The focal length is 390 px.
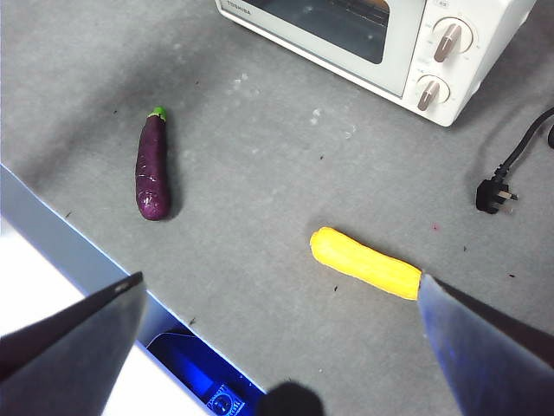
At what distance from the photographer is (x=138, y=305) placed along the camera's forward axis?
0.395 feet

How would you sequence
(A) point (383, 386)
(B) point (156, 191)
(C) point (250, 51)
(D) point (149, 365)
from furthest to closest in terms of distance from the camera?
(C) point (250, 51) → (B) point (156, 191) → (D) point (149, 365) → (A) point (383, 386)

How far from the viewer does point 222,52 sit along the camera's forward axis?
1.869ft

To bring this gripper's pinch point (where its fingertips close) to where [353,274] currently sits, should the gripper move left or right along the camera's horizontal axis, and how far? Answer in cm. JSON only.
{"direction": "right", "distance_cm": 7.3}

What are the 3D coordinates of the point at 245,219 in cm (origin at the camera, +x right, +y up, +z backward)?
(-4.6, -1.5, -46.8)

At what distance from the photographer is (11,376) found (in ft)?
0.235

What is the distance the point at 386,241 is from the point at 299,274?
0.104 metres

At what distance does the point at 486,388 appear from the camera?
0.096 meters

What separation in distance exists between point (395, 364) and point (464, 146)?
267 mm

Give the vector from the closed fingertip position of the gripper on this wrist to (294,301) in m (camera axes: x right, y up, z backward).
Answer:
(0.012, -0.077, -0.292)

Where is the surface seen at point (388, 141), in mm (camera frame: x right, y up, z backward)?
(130, 81, -487)

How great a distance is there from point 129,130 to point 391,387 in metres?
0.449

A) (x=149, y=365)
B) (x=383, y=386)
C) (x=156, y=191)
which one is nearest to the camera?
(x=383, y=386)

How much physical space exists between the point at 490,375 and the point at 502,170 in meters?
0.380

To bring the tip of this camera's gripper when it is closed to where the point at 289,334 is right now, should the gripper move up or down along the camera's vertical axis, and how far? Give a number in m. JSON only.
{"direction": "down", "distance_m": 0.109}

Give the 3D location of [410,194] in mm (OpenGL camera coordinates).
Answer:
(148, 14, -458)

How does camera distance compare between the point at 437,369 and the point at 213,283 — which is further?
the point at 213,283

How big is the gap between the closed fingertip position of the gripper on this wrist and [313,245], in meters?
0.287

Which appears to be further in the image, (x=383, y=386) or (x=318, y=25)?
(x=318, y=25)

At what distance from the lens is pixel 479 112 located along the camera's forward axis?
48.9cm

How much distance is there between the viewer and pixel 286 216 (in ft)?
1.523

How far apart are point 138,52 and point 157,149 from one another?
7.80 inches

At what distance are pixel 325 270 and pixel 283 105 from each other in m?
0.231

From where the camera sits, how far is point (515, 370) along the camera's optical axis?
0.087 m

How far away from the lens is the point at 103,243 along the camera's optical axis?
0.474 meters

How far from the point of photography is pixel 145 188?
457 mm

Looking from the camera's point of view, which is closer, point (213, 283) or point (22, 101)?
point (213, 283)
